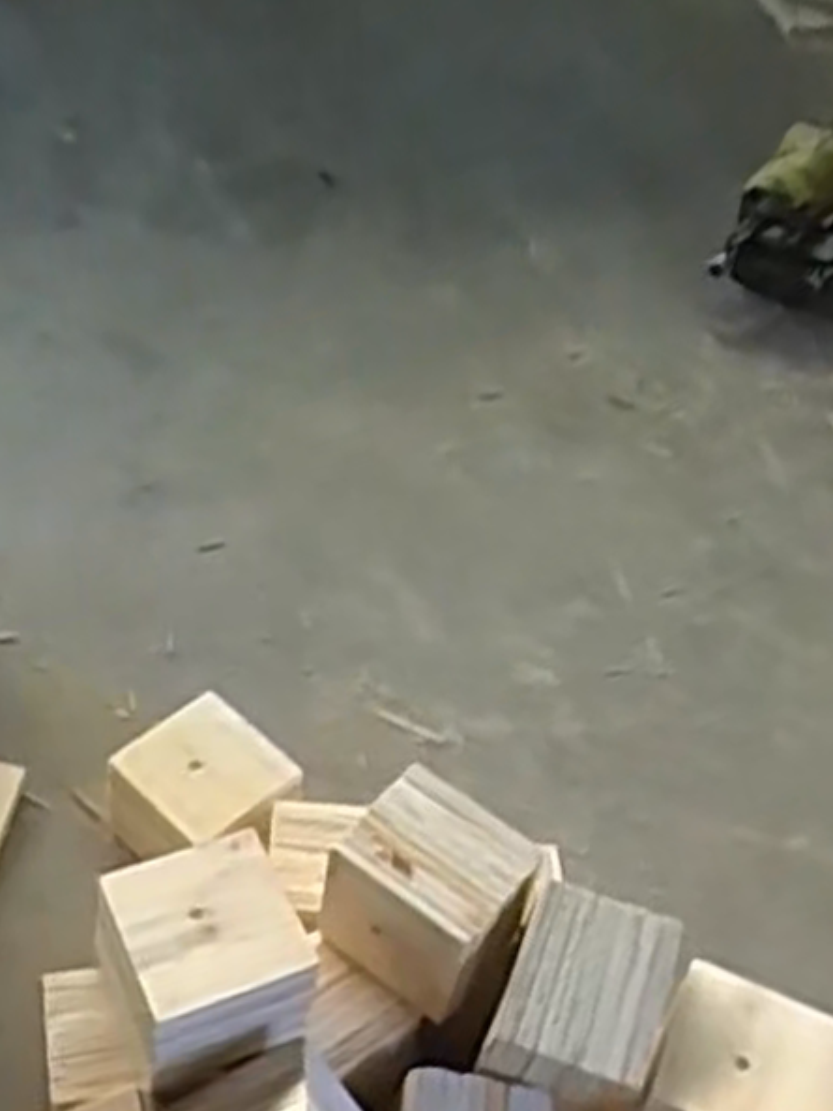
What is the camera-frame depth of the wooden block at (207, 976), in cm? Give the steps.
Edge pixels: (169, 853), (251, 1054)
Physical span across the view ≈ 11.8 cm
Span in the image = √((251 - 169)² + (1054 - 853)²) = 217 px
Focal length ≈ 1450 px
Depth = focal length × physical span / span in the image = 1450 × 11.8 / 217 = 78.8 cm
